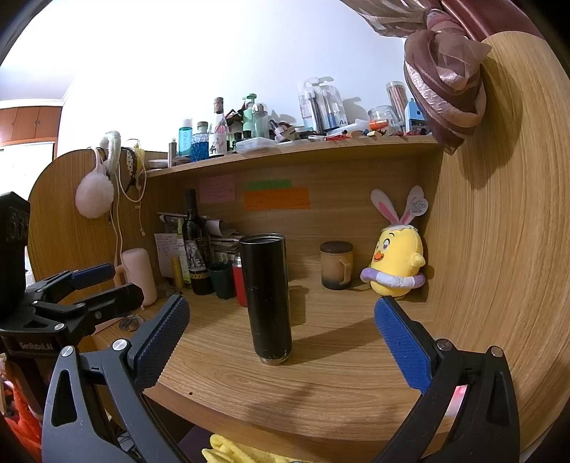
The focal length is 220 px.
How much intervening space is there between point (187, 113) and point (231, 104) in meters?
0.205

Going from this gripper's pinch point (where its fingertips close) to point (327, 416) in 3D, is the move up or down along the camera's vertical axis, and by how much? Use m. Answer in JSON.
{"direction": "down", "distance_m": 0.193}

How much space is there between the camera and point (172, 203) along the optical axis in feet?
2.321

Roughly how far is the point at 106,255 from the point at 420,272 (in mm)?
831

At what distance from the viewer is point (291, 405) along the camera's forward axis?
23.2 cm

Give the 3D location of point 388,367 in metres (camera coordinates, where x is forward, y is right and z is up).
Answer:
(0.273, 0.172, -0.208)

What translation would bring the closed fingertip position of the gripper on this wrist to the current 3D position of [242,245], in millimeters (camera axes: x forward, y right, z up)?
(152, -50, 25)

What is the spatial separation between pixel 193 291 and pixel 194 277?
0.057 m

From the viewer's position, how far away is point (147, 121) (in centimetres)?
77.1

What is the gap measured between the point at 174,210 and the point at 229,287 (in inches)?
14.73

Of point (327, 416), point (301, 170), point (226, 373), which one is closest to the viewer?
point (327, 416)

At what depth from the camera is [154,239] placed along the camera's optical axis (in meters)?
0.625

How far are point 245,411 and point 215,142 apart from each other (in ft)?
1.759

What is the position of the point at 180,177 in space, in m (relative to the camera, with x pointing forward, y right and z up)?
(0.639, -0.324, 0.192)

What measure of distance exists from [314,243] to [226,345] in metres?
0.393

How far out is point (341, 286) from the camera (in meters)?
0.560

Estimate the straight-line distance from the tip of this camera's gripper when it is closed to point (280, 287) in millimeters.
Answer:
164

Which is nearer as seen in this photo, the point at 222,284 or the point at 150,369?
the point at 150,369

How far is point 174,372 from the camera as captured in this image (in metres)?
0.286

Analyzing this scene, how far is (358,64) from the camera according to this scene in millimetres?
490

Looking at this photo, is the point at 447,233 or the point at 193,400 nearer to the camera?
the point at 193,400

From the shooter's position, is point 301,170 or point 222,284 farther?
point 301,170

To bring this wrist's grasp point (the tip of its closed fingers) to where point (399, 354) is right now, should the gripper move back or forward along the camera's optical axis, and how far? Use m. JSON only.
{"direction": "back", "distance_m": 0.053}

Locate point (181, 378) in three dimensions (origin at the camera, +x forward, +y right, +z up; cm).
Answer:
(27.5, -16.0, -23.0)

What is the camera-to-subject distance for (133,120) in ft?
2.621

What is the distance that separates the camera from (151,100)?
74.3 cm

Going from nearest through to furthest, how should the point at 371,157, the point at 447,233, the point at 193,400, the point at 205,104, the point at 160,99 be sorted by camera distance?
the point at 193,400, the point at 447,233, the point at 371,157, the point at 205,104, the point at 160,99
